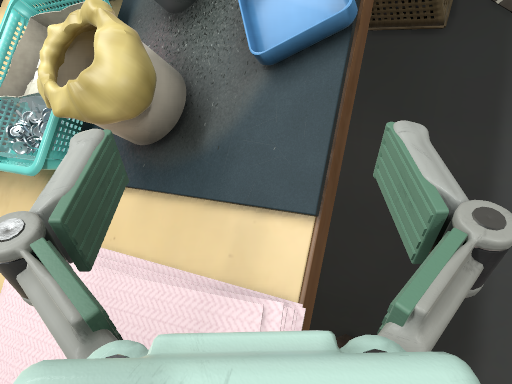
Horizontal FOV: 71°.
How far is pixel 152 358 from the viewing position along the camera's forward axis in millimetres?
57

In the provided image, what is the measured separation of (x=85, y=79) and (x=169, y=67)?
3.60 inches

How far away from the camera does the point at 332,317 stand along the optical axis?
96.9 centimetres

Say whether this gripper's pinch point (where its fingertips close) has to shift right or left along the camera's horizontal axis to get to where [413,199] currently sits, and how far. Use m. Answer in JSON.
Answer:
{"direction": "right", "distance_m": 0.050}

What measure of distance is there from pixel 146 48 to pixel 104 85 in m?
0.070

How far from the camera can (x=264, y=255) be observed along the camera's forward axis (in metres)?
0.282

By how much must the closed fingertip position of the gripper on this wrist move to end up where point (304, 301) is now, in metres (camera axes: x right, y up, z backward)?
(0.037, -0.094, -0.124)

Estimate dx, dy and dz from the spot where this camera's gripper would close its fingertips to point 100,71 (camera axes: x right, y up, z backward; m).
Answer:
(-0.112, 0.073, -0.129)

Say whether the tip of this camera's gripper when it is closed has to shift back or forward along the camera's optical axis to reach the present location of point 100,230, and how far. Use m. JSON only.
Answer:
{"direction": "back", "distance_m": 0.018}

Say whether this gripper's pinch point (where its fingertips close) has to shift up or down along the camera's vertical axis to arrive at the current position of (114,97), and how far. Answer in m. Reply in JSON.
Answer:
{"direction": "up", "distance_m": 0.055}

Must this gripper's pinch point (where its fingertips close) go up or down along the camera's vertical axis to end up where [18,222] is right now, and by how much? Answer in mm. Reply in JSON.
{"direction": "down", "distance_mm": 23}

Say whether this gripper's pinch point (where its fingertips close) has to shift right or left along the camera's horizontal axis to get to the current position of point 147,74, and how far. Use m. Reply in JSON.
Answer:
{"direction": "left", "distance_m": 0.081}

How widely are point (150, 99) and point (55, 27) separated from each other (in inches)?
4.19

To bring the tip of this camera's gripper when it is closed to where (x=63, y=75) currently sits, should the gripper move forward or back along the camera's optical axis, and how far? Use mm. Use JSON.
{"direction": "forward", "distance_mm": 189}

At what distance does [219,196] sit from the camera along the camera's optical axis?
30.6cm

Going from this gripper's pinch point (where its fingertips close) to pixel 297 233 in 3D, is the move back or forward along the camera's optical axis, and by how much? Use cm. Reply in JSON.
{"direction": "forward", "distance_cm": 13.9}

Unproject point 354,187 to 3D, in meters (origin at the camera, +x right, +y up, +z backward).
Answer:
(0.282, 0.013, -1.031)

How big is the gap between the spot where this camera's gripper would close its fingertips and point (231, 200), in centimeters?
16.7

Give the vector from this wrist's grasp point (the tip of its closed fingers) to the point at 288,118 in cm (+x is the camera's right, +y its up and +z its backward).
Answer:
(2.9, 4.5, -15.9)

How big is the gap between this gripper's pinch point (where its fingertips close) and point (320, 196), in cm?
14.3
